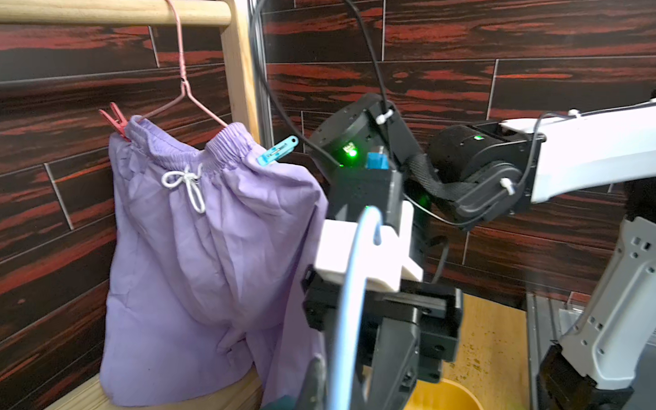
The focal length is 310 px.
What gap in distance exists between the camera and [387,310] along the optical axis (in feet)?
0.60

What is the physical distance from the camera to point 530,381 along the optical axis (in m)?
0.54

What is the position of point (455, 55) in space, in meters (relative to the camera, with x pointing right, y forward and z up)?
(0.249, 0.598, 0.274)

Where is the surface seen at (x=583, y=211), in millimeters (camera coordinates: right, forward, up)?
(491, 597, -10)

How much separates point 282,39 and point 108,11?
0.50 metres

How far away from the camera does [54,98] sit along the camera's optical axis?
1.487 feet

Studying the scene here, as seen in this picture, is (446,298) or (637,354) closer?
(446,298)

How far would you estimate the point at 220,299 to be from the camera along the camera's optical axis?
18.23 inches

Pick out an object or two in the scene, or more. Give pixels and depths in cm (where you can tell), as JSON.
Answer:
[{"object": "white hanger", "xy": [347, 300]}, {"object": "lavender shorts", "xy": [207, 252], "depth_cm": 44.0}]

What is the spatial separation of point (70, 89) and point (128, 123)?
0.405 ft

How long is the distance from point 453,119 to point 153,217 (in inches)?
23.15

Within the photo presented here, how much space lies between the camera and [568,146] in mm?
243

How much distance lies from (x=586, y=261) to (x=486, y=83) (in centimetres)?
39.1

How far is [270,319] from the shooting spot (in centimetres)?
47.1

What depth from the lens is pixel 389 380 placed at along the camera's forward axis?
165 mm

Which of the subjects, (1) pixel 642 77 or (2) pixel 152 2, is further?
(1) pixel 642 77

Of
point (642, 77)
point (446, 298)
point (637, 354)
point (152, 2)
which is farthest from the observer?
point (642, 77)

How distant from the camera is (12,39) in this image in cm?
40.1
